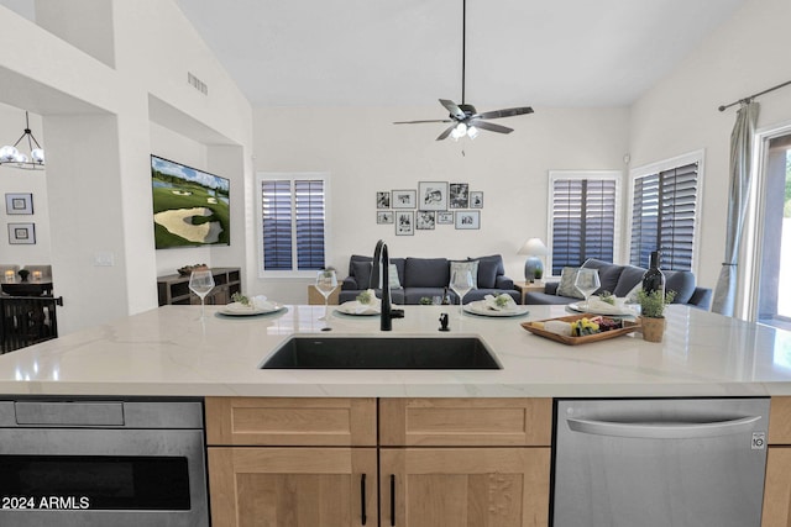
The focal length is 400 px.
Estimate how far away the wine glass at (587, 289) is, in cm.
160.3
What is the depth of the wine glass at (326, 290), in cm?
165.6
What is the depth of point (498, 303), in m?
1.676
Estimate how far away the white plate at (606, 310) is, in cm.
168.2
